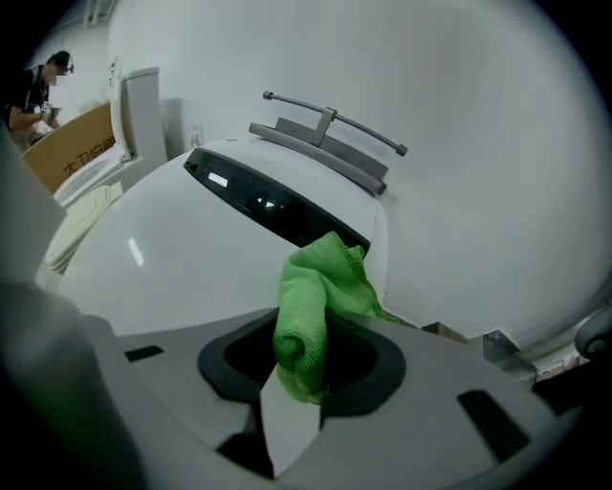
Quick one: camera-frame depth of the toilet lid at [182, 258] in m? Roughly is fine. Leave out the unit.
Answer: 0.11
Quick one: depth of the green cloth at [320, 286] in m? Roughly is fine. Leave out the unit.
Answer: 0.11
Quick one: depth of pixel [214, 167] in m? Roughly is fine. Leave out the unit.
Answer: 0.17
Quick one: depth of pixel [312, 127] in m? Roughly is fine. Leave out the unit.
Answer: 0.28
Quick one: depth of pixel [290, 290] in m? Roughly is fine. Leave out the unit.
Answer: 0.10
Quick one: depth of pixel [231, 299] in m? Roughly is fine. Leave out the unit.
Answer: 0.11
